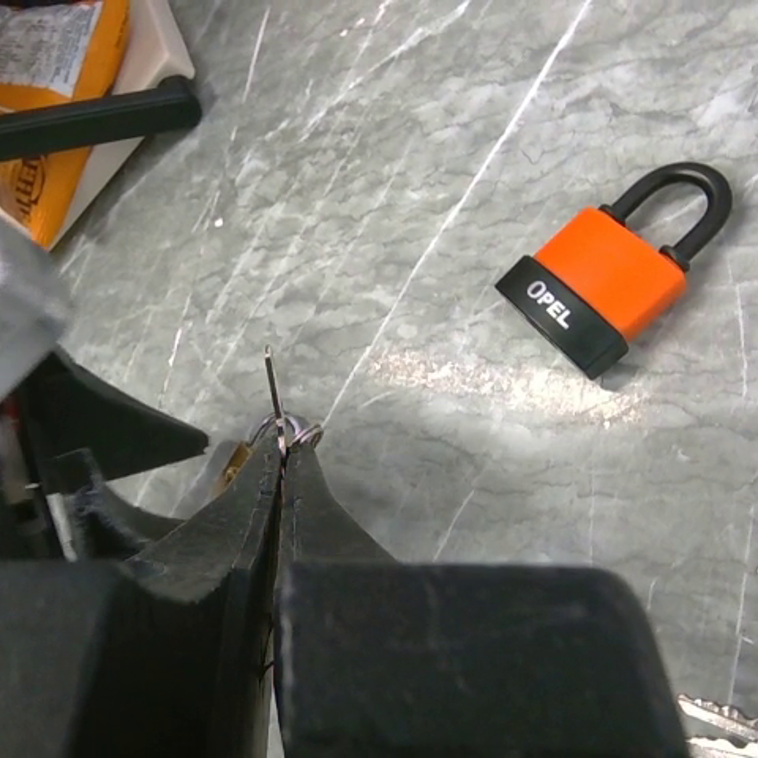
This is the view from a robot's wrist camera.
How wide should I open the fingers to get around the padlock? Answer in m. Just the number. 0.042
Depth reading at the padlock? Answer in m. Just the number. 0.196
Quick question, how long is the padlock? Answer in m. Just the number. 0.073
